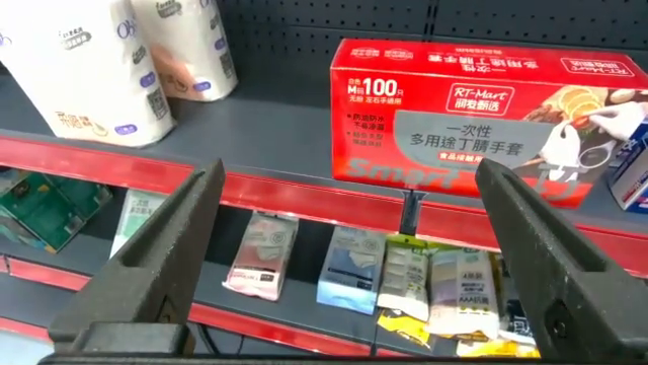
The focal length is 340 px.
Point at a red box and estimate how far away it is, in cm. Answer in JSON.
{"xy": [441, 105], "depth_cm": 27.3}
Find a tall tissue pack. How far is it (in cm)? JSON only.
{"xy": [349, 277], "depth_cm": 67.8}
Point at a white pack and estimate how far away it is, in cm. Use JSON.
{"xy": [75, 56], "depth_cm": 33.7}
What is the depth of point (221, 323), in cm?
69.9
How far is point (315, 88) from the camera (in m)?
0.500
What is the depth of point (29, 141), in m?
0.452
